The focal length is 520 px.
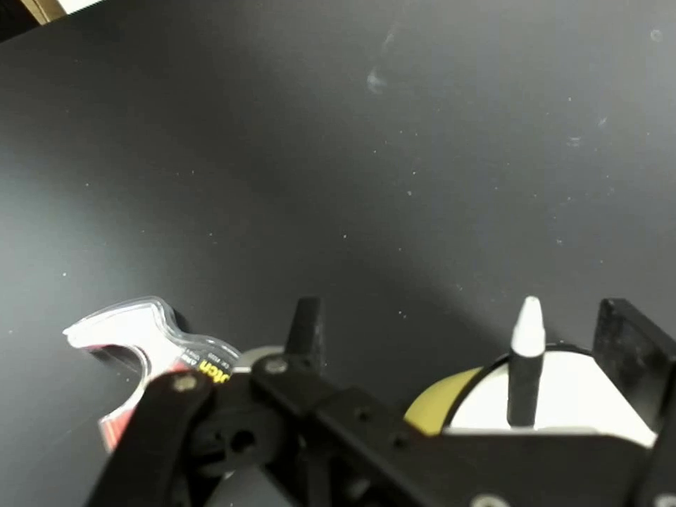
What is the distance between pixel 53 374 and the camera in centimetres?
23.6

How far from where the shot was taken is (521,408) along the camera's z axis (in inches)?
6.94

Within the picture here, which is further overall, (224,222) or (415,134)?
(415,134)

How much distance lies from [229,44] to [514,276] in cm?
20.6

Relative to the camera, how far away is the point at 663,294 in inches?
11.43

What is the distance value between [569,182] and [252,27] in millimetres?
207

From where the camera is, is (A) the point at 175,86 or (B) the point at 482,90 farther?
(B) the point at 482,90

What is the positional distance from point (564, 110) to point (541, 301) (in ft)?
0.415

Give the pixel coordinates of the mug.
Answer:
[438, 403]

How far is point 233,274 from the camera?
0.849ft

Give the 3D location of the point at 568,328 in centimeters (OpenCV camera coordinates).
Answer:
(12.6, 4.1, 27.6)

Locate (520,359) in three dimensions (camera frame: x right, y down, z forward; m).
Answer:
(0.060, 0.035, 0.166)

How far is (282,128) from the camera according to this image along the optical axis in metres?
0.286

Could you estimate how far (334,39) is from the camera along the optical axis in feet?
1.011

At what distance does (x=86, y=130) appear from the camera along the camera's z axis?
270mm

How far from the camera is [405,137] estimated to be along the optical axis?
0.968 ft

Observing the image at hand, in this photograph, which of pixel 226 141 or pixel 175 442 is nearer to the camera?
pixel 175 442

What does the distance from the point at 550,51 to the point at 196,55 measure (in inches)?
8.68
